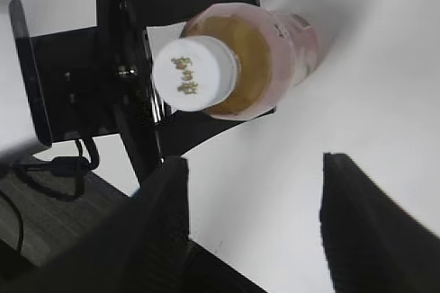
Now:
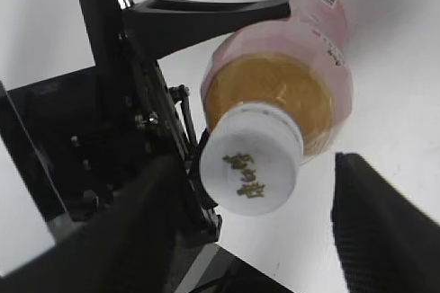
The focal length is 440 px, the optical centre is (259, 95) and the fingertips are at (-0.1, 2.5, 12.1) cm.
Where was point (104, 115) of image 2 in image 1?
[95, 59]
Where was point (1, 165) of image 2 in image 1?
[11, 74]
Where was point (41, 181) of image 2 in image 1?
[38, 104]
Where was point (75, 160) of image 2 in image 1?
[63, 94]
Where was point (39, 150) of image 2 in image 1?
[39, 78]
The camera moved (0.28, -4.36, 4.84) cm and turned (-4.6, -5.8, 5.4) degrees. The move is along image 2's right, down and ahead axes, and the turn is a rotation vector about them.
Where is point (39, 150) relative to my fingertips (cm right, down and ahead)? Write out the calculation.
Same point in image 1: (39, 78)
Lens distortion: small
Corrected for the turn = (39, 78) rotated by (4.6, 5.8, -5.4) degrees = (89, 62)
Disparity in y = 62 − 150 = -88 px
Pixels from centre = 62 − 95 = -33 px
Depth = (focal length × move down − pixels from centre × move ahead) ÷ disparity = (440 × (-4.36) − (-33) × 4.84) ÷ (-88) = (-1918.4 − (-159.72)) ÷ (-88) = -1758.68 ÷ (-88) = 20.0 cm
Right of the camera = (x − centre x) × depth ÷ focal length = (39 − 259) × 20.0 ÷ 440 = -10.0 cm
Down from the camera = (y − centre y) × depth ÷ focal length = (150 − 95) × 20.0 ÷ 440 = 2.5 cm
From the fingertips = (right, down, depth) − fingertips = (-10.0, 2.5, 20.0) − (-0.1, 2.5, 12.1) = (-9.9, 0.0, 7.9) cm
Would closing now pinch that exact spot? no
